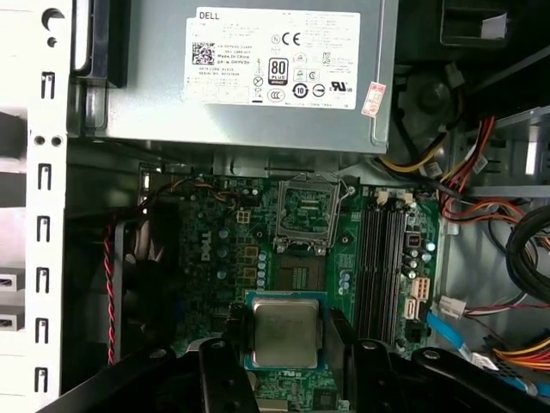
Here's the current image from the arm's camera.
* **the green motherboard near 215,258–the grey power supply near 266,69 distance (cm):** 19
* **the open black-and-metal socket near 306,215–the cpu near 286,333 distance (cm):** 15
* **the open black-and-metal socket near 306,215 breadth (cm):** 5
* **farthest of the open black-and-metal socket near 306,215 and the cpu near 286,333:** open black-and-metal socket
